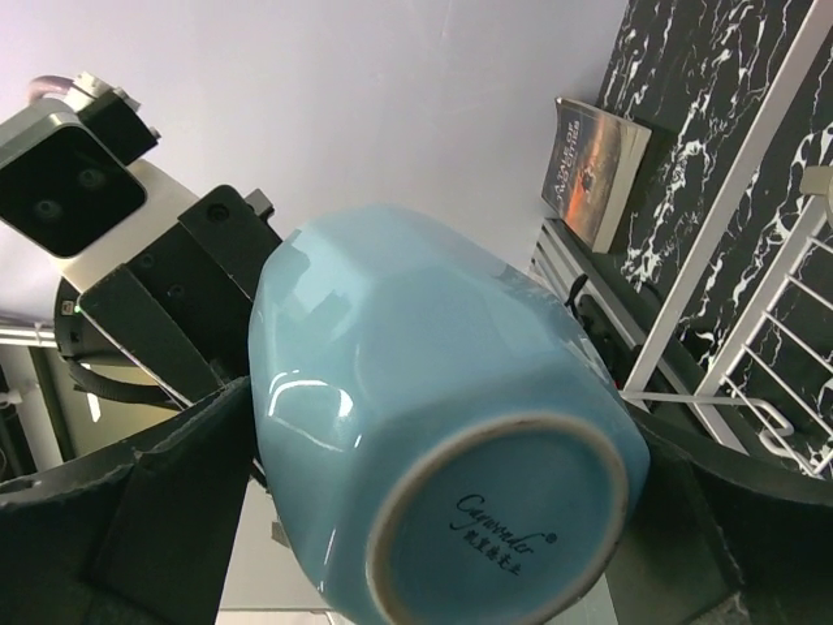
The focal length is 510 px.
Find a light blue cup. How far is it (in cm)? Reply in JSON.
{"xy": [456, 452], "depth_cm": 7.1}
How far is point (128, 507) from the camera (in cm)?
7.6
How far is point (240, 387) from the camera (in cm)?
12.7
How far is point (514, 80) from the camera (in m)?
0.69
